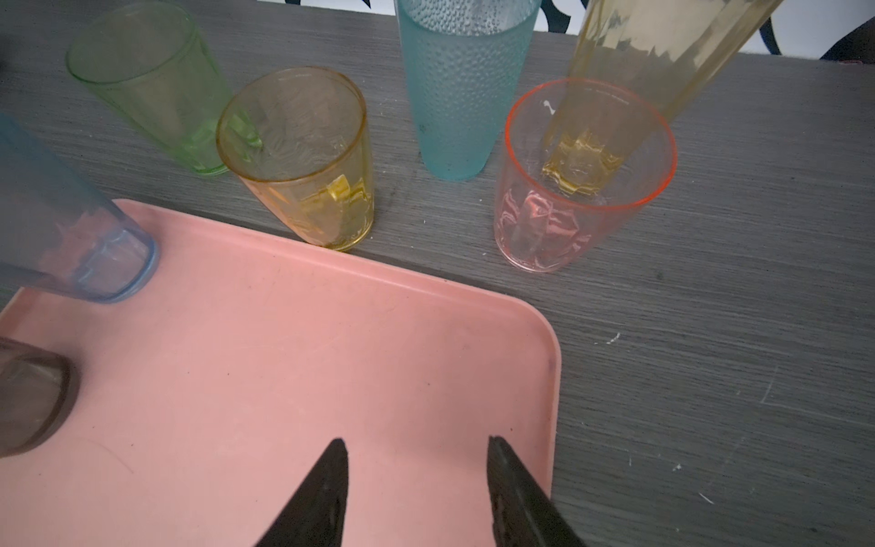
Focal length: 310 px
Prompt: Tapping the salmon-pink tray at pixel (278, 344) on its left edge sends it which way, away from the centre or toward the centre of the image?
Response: toward the centre

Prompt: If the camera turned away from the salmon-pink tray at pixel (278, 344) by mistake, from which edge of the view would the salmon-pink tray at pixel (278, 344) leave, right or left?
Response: left

